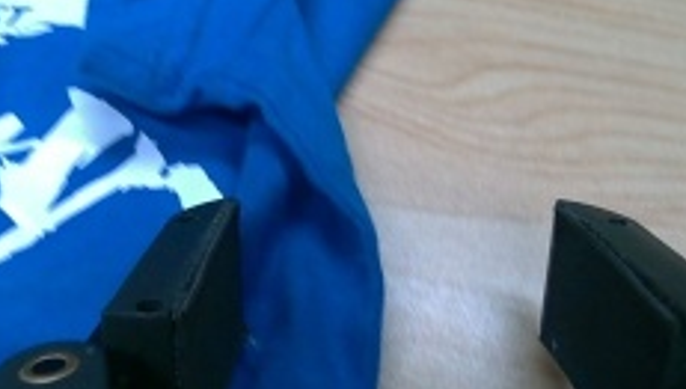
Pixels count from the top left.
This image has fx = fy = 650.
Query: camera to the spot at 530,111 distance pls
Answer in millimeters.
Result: 135 mm
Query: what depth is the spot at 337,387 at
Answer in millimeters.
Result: 103 mm
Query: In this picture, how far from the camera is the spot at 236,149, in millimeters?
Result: 127 mm
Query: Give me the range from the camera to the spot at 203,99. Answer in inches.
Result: 5.0 in
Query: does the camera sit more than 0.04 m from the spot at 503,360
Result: yes
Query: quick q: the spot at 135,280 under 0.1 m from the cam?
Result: yes
